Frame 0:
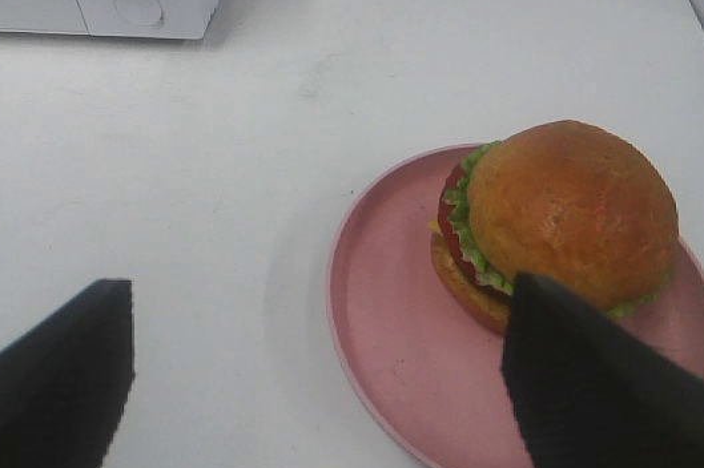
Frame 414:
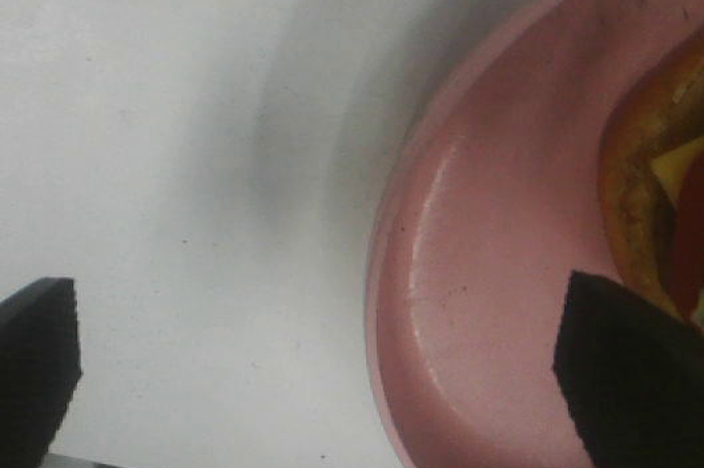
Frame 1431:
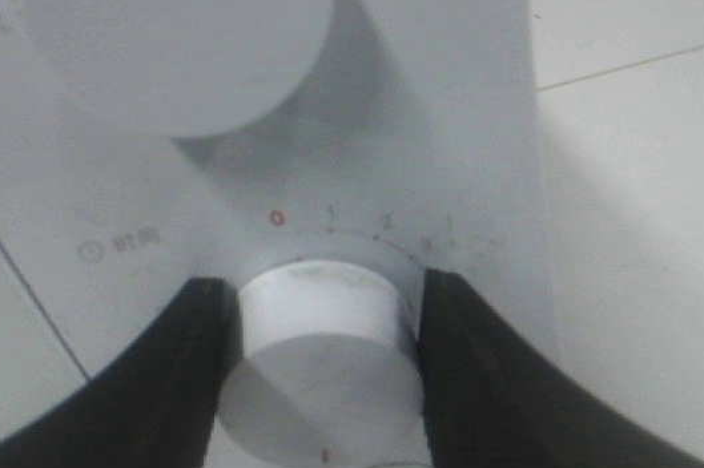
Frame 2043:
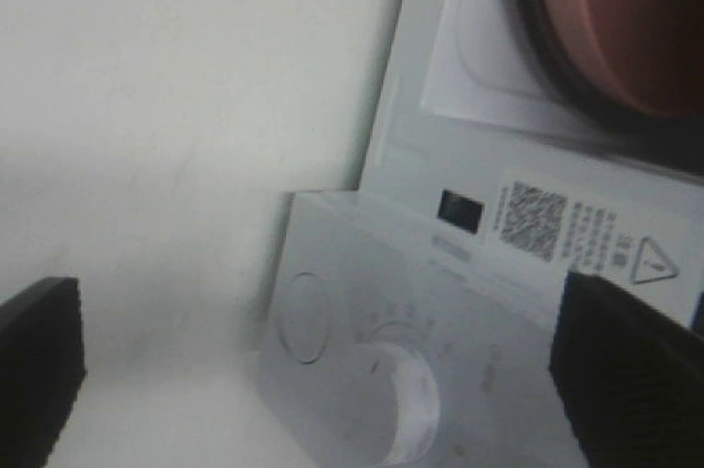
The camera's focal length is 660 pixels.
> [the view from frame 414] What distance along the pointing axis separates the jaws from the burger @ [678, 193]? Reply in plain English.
Roughly 4.5 centimeters.
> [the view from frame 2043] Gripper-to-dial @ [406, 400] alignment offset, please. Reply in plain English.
Slide 2.8 centimeters right and 7.3 centimeters down.
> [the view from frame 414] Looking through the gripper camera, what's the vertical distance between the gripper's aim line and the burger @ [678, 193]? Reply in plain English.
I'd say 0.5 centimeters up.
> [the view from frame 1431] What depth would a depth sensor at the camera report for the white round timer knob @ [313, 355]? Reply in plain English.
The camera is 10.6 centimeters from the white round timer knob @ [313, 355].
